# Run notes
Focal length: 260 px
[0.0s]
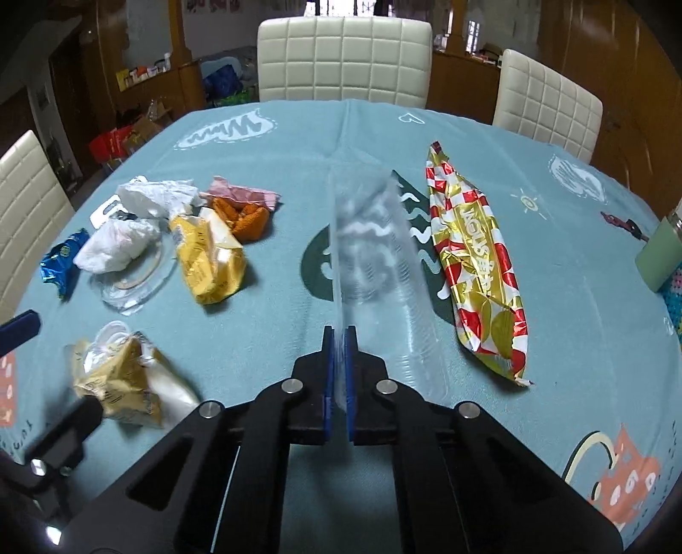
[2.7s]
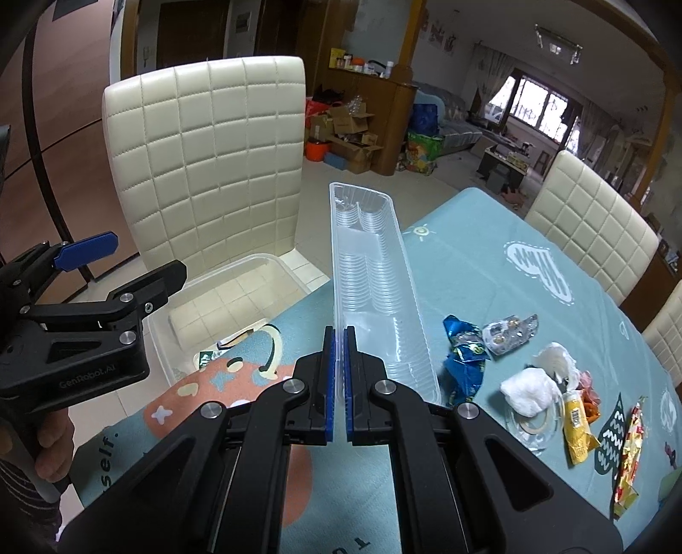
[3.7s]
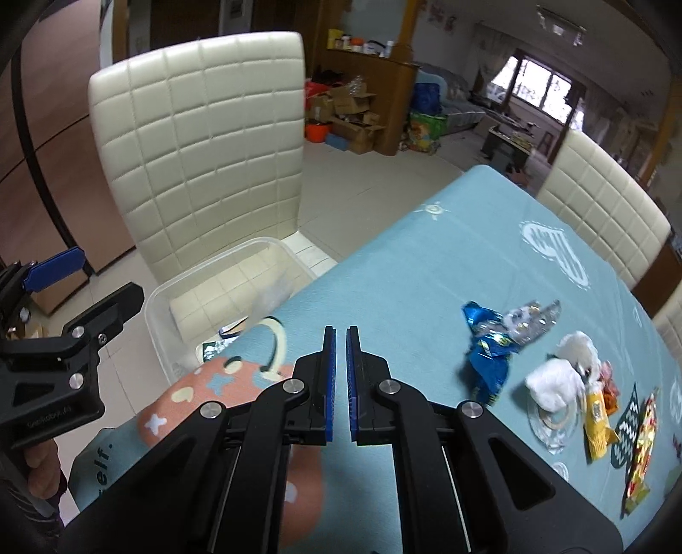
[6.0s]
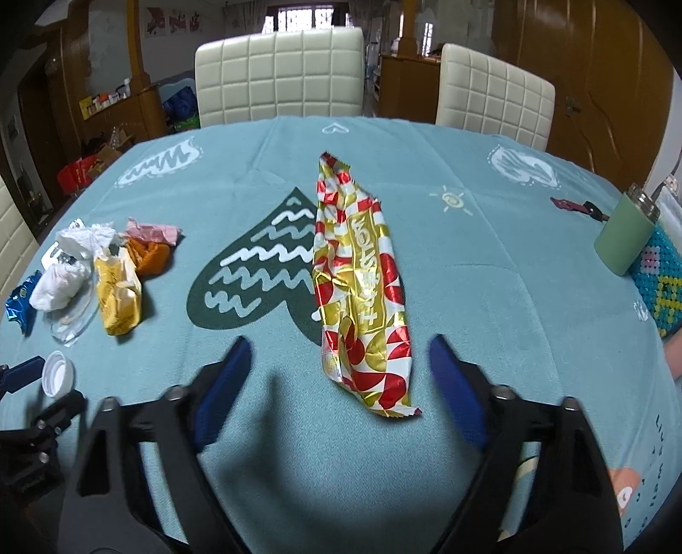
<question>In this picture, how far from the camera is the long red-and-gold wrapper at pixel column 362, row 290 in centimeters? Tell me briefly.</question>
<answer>Approximately 15.8 centimeters.</answer>
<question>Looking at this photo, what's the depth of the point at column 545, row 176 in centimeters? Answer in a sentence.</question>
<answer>It's roughly 33.1 centimeters from the lens.</answer>
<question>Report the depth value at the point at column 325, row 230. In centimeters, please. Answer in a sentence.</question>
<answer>Its depth is about 19.2 centimeters.</answer>
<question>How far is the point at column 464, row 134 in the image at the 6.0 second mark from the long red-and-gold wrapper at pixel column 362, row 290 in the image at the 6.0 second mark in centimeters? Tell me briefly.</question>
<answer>Best guess: 43.5 centimeters.</answer>
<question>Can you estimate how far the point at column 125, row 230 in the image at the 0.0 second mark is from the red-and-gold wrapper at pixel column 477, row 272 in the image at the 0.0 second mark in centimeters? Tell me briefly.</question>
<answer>Roughly 25.8 centimeters.</answer>
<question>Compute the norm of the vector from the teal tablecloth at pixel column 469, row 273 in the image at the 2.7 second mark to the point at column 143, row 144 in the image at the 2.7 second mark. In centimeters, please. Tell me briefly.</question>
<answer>51.9 centimeters</answer>
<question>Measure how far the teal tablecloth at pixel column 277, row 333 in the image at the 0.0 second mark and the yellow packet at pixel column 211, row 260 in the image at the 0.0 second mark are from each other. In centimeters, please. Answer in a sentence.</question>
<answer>The distance is about 6.1 centimeters.</answer>
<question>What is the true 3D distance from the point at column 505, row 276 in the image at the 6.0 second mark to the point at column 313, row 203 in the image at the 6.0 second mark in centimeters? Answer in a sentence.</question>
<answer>I'd say 17.9 centimeters.</answer>
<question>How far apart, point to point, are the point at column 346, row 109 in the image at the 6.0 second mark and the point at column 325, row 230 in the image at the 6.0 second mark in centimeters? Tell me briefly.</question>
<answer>Roughly 45.8 centimeters in a straight line.</answer>
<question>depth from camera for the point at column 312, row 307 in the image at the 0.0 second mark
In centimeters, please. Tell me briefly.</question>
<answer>Depth: 15.2 centimeters.</answer>
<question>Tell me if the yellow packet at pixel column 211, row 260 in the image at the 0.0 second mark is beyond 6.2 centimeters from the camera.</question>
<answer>Yes</answer>
